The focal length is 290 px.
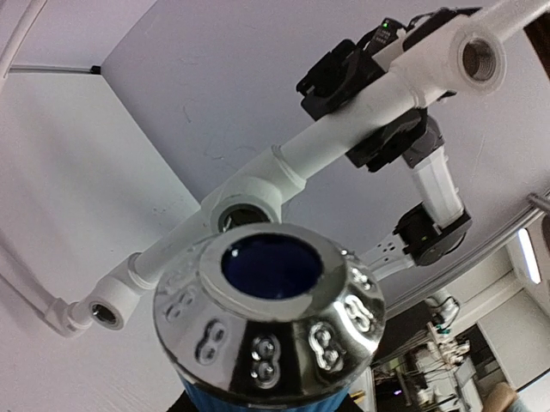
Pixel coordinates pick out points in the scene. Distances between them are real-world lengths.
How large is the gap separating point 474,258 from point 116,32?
3.688 ft

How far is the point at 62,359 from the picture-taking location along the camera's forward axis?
25.0 cm

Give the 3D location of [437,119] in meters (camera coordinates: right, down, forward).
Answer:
(0.394, -0.188, 0.581)

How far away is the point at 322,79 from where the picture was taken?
217mm

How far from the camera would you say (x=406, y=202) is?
67.4 centimetres

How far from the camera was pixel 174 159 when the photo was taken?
726mm

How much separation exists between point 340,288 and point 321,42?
2.173ft

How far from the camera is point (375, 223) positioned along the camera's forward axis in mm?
704

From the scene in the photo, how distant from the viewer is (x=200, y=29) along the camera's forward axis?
0.62 meters

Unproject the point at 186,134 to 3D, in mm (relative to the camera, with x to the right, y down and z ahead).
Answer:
(-205, -167, 705)

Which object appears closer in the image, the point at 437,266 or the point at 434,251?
the point at 434,251

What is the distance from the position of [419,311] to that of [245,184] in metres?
1.56

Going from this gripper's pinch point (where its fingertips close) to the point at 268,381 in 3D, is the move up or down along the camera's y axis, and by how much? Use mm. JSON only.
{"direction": "up", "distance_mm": 18}

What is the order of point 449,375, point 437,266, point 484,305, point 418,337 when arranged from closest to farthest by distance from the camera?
point 437,266 → point 449,375 → point 418,337 → point 484,305

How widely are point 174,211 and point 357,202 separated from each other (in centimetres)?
43.2

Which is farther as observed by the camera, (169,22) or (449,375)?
(449,375)

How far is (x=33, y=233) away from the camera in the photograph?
1.021 feet

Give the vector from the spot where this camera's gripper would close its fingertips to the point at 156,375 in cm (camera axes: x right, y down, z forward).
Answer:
(-15.7, 19.5, 24.9)

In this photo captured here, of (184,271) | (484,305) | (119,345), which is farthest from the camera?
(484,305)

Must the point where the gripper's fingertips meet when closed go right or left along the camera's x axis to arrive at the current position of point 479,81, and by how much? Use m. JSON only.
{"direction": "right", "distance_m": 0.109}

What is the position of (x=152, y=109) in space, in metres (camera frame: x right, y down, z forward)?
(-0.299, -0.237, 0.696)

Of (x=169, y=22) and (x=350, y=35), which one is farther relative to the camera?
(x=169, y=22)

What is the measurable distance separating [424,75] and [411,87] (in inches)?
0.42

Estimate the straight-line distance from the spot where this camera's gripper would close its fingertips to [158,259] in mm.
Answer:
141

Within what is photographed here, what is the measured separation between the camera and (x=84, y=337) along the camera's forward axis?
0.964 ft

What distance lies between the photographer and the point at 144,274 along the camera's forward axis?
21.3 centimetres

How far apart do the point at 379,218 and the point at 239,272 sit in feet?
2.29
